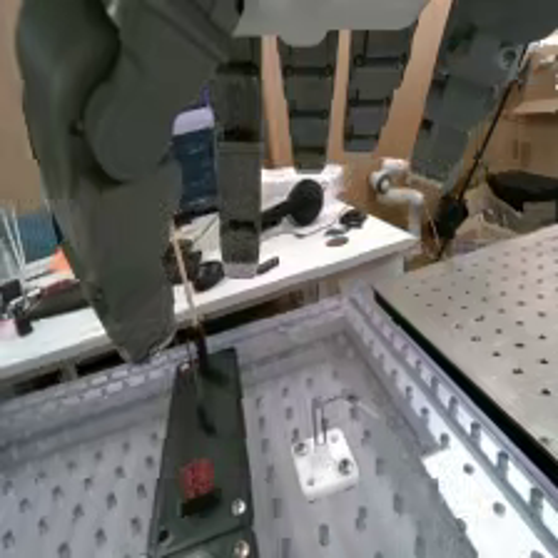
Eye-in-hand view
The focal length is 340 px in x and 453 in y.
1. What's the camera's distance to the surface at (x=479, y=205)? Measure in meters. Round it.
Approx. 2.41 m.
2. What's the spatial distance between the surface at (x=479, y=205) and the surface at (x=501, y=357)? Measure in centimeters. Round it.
Approx. 248 cm.
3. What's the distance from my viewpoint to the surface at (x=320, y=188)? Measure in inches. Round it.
Approx. 41 in.
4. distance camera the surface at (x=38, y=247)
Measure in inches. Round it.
Approx. 85 in.
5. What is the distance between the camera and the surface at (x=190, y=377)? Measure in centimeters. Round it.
Approx. 36 cm.
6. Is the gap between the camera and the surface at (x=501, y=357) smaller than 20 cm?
No.
